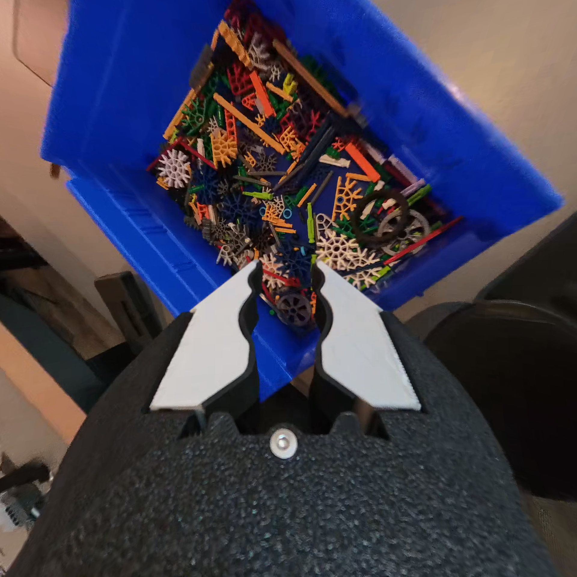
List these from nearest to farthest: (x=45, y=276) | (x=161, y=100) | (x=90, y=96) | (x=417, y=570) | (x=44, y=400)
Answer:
1. (x=417, y=570)
2. (x=90, y=96)
3. (x=161, y=100)
4. (x=44, y=400)
5. (x=45, y=276)

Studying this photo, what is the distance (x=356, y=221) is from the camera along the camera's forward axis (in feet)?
0.676

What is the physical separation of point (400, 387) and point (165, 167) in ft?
1.000

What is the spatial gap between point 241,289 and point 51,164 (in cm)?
45.0

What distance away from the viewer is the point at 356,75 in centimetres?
14.7

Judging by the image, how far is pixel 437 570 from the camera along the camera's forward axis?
0.120 ft

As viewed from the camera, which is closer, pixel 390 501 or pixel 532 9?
pixel 390 501

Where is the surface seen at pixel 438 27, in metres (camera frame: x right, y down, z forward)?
(0.104, -0.181, 0.168)

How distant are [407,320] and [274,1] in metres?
0.260

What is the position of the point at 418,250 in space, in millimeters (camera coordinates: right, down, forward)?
(104, -31, 194)

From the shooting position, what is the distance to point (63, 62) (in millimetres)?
170

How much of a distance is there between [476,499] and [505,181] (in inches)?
5.04

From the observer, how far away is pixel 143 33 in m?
0.184

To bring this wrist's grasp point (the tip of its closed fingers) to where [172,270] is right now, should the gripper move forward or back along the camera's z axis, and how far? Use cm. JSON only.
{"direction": "forward", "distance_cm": 6.4}

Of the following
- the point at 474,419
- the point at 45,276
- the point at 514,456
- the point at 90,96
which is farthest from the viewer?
the point at 45,276

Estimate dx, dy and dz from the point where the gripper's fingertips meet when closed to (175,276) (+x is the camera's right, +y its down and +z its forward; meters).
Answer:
(-0.100, 0.005, 0.063)

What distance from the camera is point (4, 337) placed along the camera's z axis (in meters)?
0.315

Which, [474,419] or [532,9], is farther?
[532,9]

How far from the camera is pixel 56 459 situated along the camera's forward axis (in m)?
0.310

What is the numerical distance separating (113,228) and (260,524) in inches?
9.20

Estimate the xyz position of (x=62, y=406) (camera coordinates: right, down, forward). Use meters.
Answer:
(-0.277, 0.145, 0.297)

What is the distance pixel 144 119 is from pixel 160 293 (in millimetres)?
174

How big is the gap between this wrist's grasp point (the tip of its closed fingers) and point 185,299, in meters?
0.107

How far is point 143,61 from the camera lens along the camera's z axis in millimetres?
198

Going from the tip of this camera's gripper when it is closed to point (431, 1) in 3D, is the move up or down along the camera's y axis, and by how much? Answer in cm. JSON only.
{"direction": "up", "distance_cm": 18.1}

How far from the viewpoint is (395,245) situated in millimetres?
204
